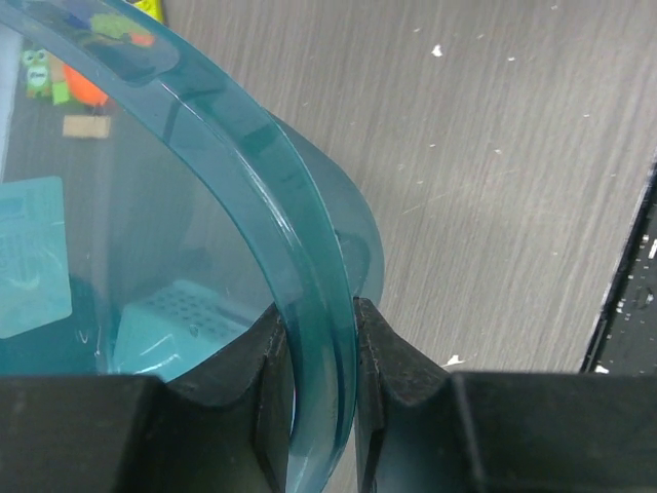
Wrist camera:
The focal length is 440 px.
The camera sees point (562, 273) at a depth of 14.7 in.
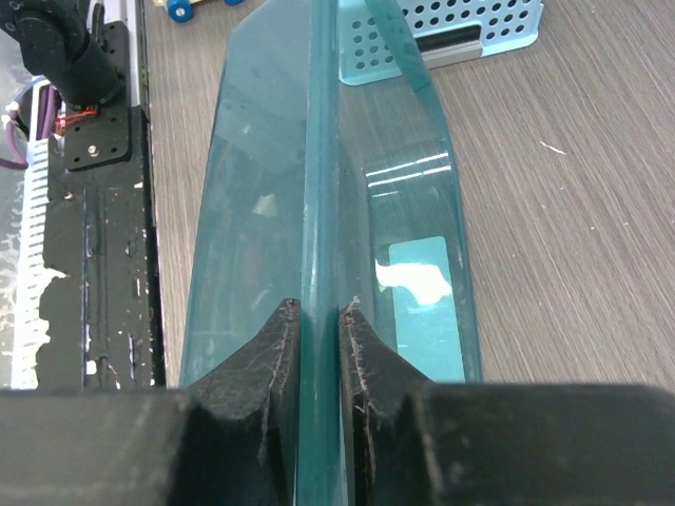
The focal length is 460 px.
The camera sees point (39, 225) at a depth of 17.3 in.
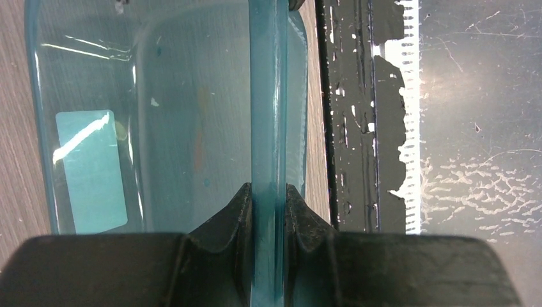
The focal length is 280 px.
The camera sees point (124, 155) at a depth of 11.7 in.
